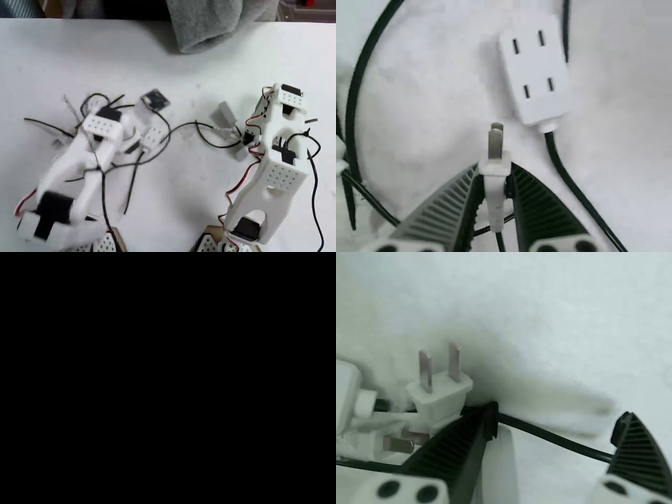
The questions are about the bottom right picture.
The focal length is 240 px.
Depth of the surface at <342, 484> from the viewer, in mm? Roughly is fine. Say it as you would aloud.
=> One hundred sixty-one millimetres.
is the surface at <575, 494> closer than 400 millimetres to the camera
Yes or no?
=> Yes.
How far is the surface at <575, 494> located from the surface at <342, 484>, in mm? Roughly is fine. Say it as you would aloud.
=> One hundred seventy-nine millimetres.
